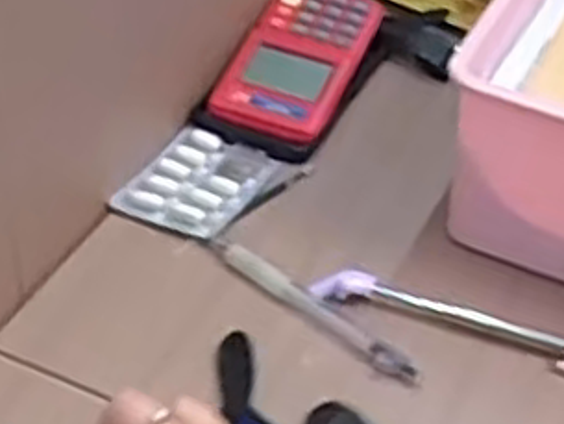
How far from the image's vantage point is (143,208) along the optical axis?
656 mm

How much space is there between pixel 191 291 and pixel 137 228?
4.9cm

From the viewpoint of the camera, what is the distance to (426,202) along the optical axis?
76.7cm

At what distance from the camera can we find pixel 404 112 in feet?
2.531

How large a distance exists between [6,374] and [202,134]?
0.645 ft

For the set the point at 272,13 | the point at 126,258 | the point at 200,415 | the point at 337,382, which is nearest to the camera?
the point at 200,415

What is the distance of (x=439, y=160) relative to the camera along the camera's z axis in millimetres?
774

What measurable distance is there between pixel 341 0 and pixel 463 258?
22.2 cm

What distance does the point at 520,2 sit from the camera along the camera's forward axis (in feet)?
2.506

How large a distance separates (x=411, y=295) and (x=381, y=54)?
0.719 ft

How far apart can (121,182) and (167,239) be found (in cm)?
5.5

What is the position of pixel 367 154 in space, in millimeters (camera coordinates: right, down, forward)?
(55, -37, 765)

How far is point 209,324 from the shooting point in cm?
62.0

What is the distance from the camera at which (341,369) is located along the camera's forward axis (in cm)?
58.7

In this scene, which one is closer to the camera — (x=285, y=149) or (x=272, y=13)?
(x=285, y=149)

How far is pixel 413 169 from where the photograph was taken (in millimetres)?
769

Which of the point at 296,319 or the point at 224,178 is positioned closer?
the point at 296,319

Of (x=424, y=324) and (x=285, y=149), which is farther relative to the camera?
(x=285, y=149)

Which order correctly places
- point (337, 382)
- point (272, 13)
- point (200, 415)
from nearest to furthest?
point (200, 415)
point (337, 382)
point (272, 13)

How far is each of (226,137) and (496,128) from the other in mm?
187

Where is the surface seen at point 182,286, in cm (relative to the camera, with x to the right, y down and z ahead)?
(-5.2, 3.9, 63.4)

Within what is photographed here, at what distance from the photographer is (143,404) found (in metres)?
0.509

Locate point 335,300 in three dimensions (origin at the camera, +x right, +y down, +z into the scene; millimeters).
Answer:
(27, 45, 608)
